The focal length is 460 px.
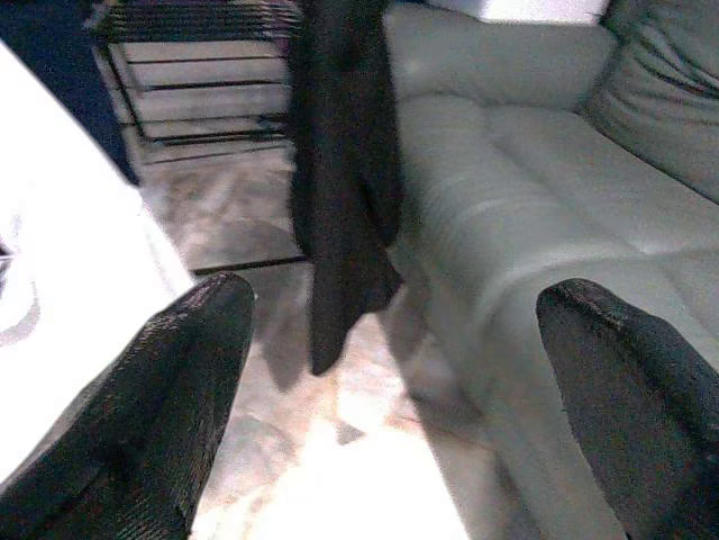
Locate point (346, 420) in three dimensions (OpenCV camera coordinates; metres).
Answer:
(-0.026, 0.294, 0.865)

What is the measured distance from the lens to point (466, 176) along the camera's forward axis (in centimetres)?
78.4

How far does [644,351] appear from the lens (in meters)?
0.068

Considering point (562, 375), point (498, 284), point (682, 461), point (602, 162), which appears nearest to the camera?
point (682, 461)

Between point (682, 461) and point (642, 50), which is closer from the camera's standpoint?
point (682, 461)

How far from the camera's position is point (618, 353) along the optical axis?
0.072m

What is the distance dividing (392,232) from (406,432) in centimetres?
37.4

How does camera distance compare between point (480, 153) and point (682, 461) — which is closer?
point (682, 461)

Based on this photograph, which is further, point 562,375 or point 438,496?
point 438,496

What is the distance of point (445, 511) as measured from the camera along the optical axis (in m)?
0.759

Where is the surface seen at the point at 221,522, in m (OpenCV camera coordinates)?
(-0.224, 0.415, 0.732)

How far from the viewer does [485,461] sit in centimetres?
81.8

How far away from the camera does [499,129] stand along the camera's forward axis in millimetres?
931

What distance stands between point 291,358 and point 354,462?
26.0 centimetres

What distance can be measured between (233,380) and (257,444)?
813 millimetres

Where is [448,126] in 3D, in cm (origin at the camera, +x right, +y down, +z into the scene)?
(17.0, -26.5, 87.3)

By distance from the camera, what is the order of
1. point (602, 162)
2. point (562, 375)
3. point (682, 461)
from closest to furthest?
point (682, 461) → point (562, 375) → point (602, 162)

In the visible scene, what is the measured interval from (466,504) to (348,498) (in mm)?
200

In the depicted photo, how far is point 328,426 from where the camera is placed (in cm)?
85.5

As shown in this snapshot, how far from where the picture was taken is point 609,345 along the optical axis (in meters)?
0.075

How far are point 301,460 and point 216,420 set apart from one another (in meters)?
0.799

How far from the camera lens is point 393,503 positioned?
0.762 m

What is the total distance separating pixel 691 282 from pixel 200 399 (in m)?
0.725
